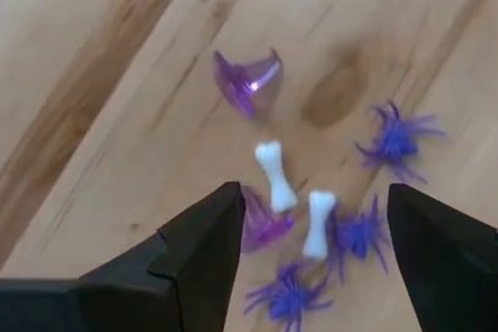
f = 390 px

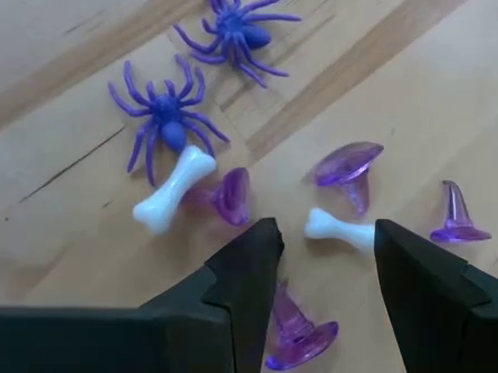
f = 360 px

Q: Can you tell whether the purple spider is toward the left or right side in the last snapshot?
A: Left
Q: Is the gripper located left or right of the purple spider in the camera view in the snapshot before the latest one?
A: Left
